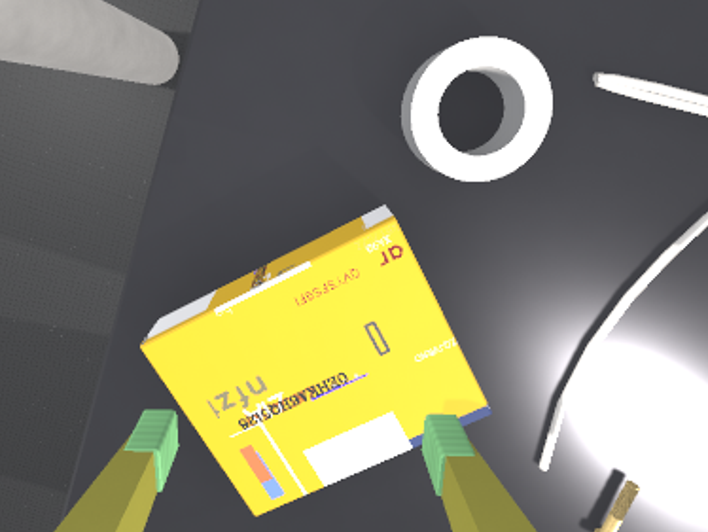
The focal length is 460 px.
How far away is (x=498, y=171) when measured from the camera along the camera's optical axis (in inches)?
7.04

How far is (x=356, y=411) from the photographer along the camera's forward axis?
19.9 centimetres

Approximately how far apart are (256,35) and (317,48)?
0.024 m

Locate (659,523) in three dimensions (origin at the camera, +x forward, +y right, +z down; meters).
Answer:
(0.267, 0.155, 0.131)

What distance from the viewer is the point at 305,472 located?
0.206 metres

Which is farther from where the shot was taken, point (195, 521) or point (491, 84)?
point (195, 521)

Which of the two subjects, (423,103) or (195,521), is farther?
(195,521)

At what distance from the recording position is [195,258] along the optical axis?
0.650 feet

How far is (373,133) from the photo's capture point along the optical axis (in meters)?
0.188

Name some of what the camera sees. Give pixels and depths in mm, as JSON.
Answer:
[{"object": "box", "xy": [315, 364], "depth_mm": 190}, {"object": "bolt", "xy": [616, 517], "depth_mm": 255}]

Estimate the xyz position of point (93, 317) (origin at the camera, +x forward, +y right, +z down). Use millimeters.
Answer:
(875, -514, 101)

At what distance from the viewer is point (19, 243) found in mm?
814

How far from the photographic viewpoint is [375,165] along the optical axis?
0.631 feet

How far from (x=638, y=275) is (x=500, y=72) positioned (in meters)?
0.114

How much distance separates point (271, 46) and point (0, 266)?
920 mm

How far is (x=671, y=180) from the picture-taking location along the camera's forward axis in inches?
8.14

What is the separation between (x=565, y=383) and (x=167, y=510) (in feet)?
0.679
